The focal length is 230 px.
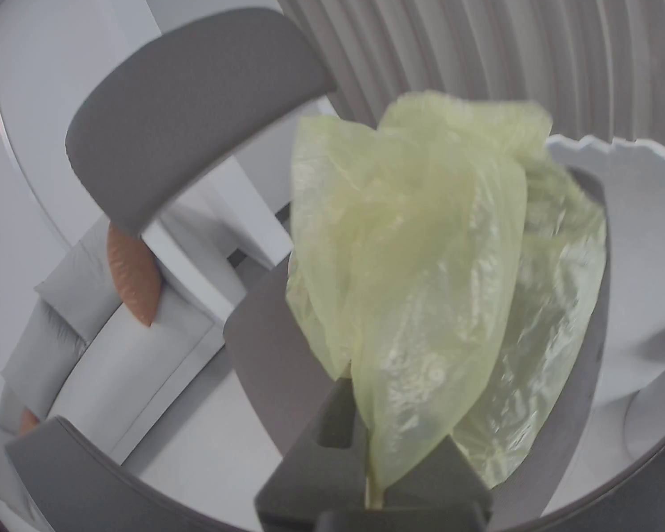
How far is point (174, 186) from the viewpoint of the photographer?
24.3 centimetres

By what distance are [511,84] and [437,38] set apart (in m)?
0.47

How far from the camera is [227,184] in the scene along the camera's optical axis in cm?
76.2

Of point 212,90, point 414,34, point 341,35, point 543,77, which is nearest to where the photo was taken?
point 212,90

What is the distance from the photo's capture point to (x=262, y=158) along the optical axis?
4.795 feet

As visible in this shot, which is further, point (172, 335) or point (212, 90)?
point (172, 335)

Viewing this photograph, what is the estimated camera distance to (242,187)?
2.625ft

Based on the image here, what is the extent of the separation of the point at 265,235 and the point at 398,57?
1293 millimetres

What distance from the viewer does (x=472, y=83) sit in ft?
2.87

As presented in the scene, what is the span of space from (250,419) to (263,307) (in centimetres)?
63.5

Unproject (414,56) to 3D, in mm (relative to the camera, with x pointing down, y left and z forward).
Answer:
(-1209, -434, 946)

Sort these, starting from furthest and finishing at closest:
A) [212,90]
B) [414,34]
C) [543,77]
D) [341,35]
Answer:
[341,35], [414,34], [543,77], [212,90]

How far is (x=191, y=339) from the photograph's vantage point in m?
0.73

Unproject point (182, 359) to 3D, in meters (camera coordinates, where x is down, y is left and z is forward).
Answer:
(0.335, 0.531, 0.731)

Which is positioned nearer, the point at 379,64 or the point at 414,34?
the point at 414,34

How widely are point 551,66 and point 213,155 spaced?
55.23 inches

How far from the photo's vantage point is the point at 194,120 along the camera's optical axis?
0.23 meters

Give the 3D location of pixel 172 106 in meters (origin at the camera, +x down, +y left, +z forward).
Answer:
(-0.178, 0.199, 0.208)

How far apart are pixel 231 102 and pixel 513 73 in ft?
4.34

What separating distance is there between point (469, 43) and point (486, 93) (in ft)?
0.94

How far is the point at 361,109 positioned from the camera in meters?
1.52

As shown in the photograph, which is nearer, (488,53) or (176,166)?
(176,166)

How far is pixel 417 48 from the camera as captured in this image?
0.90 m
